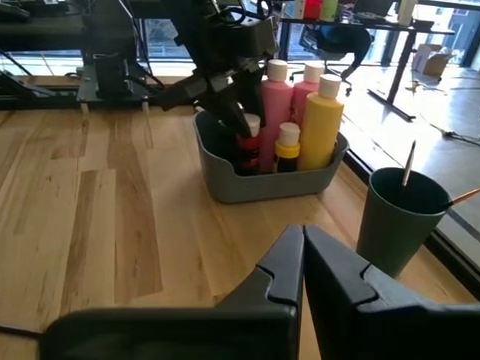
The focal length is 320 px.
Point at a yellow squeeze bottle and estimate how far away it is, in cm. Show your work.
Position in the image: (324, 108)
Endpoints: (313, 169), (330, 75)
Size in the image = √((330 - 313)² + (169 - 75)²) = 96 px
Actual size ≈ 12.8 cm
Depth = focal length × actual size / size in the image = 320 × 12.8 / 96 = 42.7 cm
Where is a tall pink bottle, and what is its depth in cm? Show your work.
Position in the image: (277, 90)
Endpoints: (265, 116), (290, 116)
Size in the image = 290 - 265 = 25 px
Actual size ≈ 3.5 cm
Depth = focal length × actual size / size in the image = 320 × 3.5 / 25 = 44.8 cm
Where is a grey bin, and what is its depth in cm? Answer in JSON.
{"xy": [233, 189], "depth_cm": 41.6}
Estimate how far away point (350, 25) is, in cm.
228.2
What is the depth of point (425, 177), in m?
0.349
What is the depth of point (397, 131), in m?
2.794
